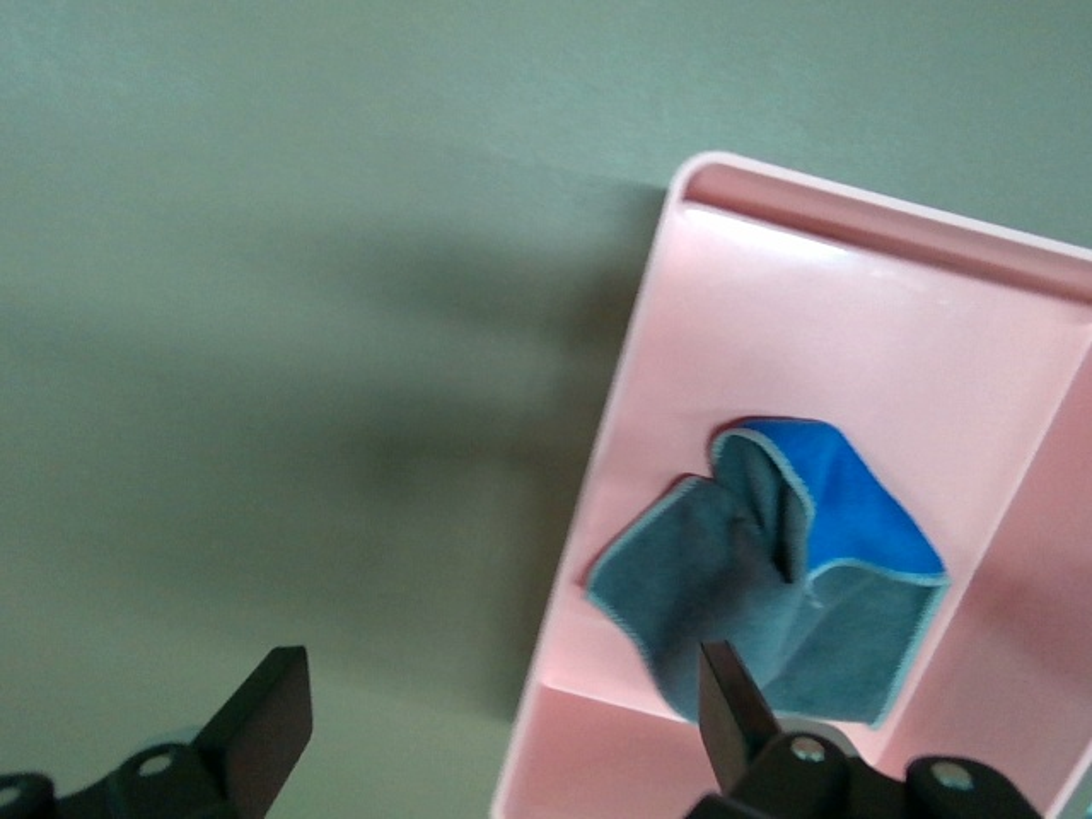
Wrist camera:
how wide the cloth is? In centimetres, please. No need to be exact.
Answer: 17 cm
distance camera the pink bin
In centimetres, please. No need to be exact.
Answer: 33 cm
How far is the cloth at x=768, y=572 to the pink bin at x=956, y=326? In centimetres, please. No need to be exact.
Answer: 16 cm
